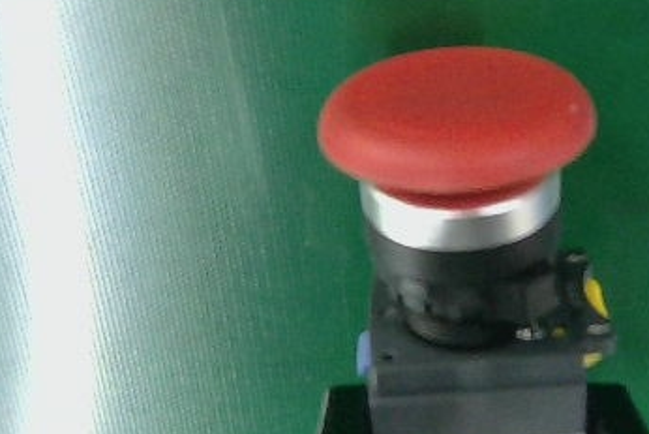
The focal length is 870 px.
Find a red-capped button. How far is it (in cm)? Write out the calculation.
Position in the image: (451, 123)
Opposite edges: (322, 145), (590, 103)
Size in the image = sqrt((590 - 322)^2 + (145 - 103)^2) = 271 px
Real size: about 3.9 cm
Distance from the camera = focal length * real size / size in the image = 870 * 3.9 / 271 = 12.5 cm
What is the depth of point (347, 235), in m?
0.157
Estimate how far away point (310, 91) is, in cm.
14.8
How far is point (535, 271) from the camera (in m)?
0.134
